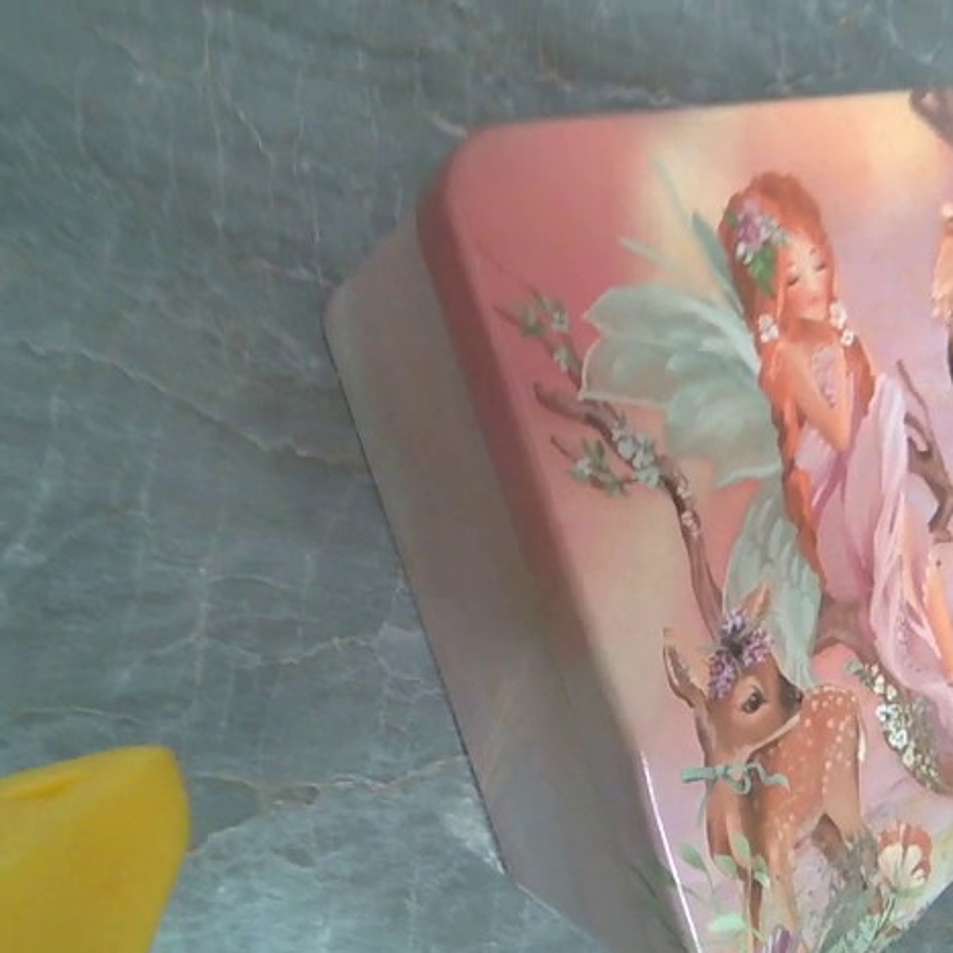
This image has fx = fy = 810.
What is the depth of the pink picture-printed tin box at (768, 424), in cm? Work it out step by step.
Physical span: about 17.6 cm
Edge pixels: (697, 110), (886, 942)
Span in the image = sqrt((886 - 697)^2 + (942 - 110)^2) = 853 px
Depth = focal length * physical span / span in the image = 810 * 17.6 / 853 = 16.7 cm
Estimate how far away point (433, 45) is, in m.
0.221
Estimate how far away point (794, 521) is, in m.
0.162
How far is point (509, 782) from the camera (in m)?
0.193
